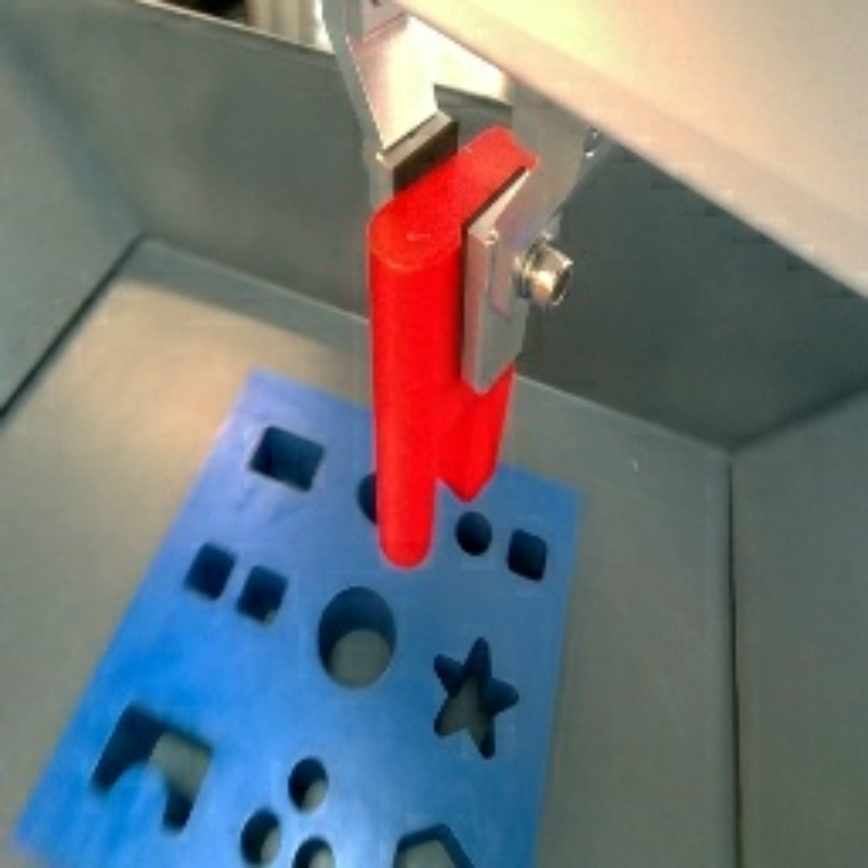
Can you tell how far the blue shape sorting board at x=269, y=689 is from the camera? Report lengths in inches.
Roughly 10.7 inches.
